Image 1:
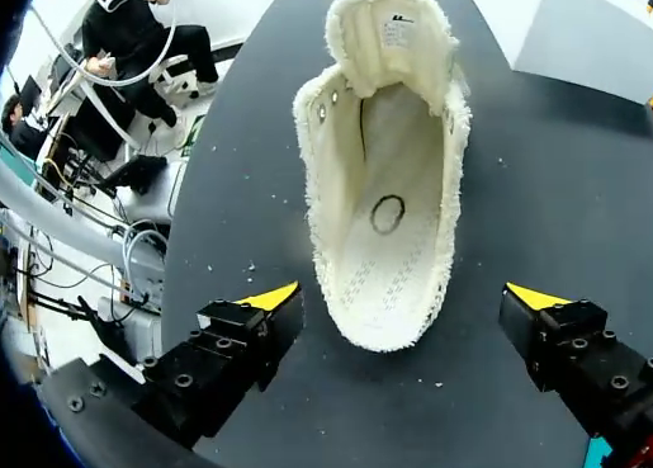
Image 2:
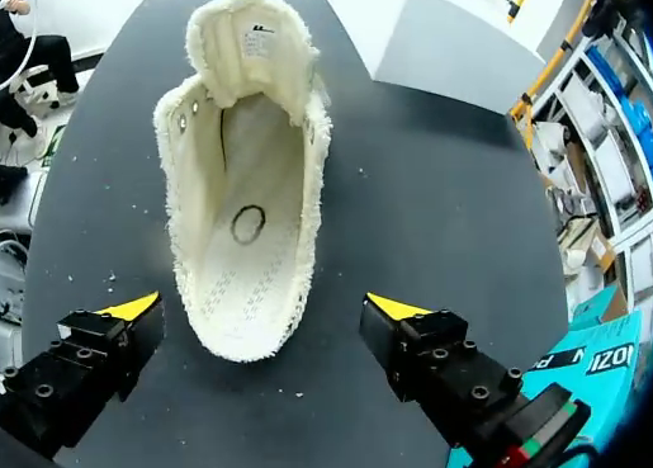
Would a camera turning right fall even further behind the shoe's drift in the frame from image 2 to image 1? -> no
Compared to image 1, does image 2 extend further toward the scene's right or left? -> right
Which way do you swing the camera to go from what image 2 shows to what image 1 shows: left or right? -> left
